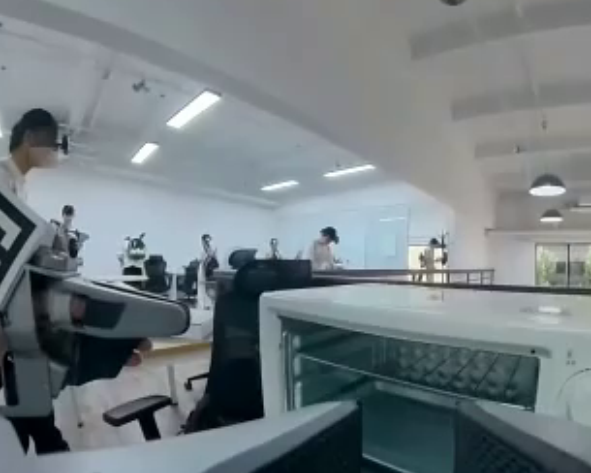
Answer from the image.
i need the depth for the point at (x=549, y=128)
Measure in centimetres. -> Roughly 329.2 centimetres from the viewpoint.
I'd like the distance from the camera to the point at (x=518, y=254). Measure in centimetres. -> That's 439.3 centimetres.
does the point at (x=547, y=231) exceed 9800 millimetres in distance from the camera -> no
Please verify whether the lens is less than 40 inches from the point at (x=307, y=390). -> yes
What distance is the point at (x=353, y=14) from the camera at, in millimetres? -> 2476 millimetres.
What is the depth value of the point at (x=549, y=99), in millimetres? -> The depth is 2826 millimetres.
